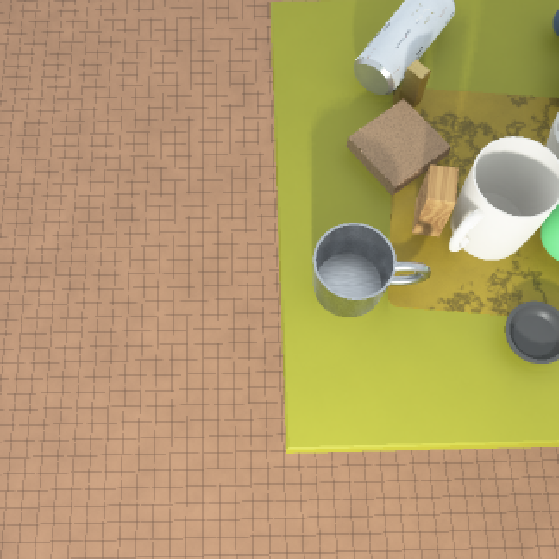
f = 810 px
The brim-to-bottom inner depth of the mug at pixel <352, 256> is 0.062 m.
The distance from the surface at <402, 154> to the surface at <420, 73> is 0.085 m.
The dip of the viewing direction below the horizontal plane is 70°.
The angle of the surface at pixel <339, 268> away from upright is 90°.
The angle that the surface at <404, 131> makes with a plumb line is 90°.
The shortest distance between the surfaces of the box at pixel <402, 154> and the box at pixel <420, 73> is 0.007 m.
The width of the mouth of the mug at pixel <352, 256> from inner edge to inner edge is 0.073 m.
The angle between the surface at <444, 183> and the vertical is 90°.
